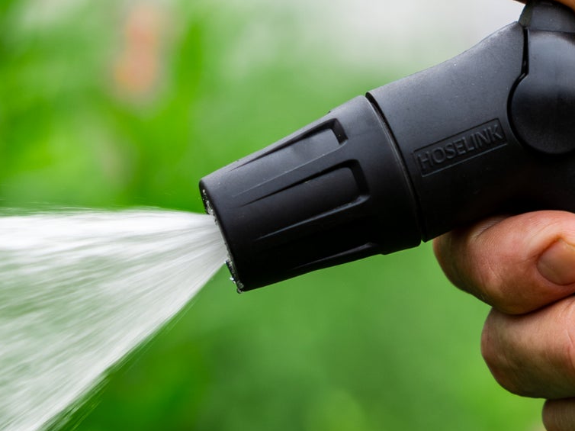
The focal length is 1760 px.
**Question:** distance the black spray nozzle at x=411, y=155 and pixel x=494, y=69
**Answer:** approximately 1 in

**Question:** distance pixel x=495, y=184 and pixel x=258, y=211
**Answer:** approximately 2 in

**Question:** What is the depth value of the black spray nozzle?
**Answer:** approximately 13 in

**Question:** what depth is the nozzle barrel at
**Answer:** approximately 13 in

